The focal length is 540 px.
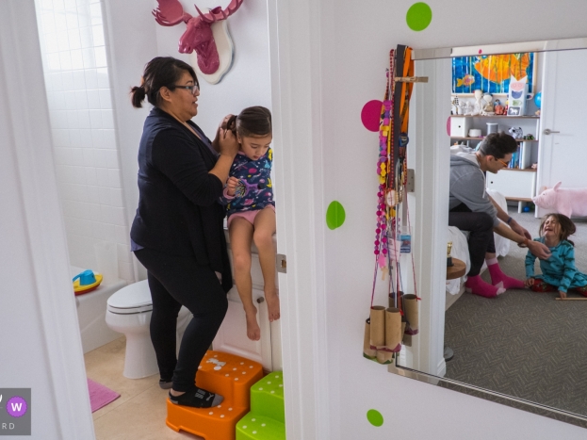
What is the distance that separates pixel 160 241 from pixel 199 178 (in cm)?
33

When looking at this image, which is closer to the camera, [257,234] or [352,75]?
[352,75]

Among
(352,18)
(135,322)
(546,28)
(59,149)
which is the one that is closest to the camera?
(546,28)

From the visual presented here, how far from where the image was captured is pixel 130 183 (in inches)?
125

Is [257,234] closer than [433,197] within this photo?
No

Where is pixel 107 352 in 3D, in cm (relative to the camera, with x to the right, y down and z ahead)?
(-105, 75, 304)

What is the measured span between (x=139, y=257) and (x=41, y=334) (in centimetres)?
122

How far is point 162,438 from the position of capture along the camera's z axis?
2272mm

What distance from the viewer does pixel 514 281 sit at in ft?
4.30

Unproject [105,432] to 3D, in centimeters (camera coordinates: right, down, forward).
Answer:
(-81, 92, 232)

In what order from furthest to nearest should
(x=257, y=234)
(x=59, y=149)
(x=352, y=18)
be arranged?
(x=59, y=149) → (x=257, y=234) → (x=352, y=18)

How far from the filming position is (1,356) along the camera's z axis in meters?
0.92

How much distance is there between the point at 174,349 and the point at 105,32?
1.75 meters

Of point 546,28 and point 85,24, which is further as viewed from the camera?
point 85,24

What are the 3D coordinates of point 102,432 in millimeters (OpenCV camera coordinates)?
(-826, 919, 2319)

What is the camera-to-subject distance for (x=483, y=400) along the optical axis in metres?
1.37

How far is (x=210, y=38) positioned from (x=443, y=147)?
1789 mm

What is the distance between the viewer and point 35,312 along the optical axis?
3.16 ft

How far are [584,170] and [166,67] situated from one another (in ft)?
4.80

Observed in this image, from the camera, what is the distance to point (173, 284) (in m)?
2.15

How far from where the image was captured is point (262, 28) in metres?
2.58

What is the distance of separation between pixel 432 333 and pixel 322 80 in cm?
73

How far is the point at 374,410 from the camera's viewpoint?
1.58 m
